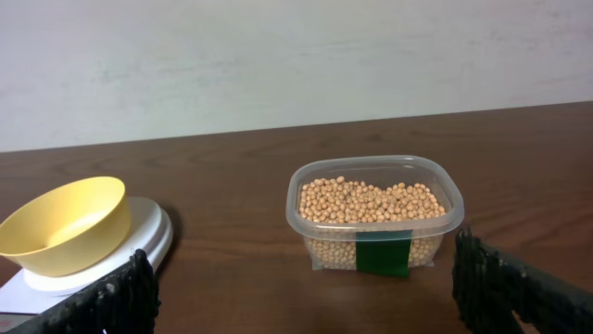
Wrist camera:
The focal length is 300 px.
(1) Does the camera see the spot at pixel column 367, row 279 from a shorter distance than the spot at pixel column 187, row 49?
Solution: Yes.
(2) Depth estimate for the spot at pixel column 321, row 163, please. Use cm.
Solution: 34.3 centimeters.
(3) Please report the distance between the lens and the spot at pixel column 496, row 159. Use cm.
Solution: 43.3 centimeters.
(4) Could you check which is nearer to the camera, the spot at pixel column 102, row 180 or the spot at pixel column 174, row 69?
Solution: The spot at pixel column 102, row 180.
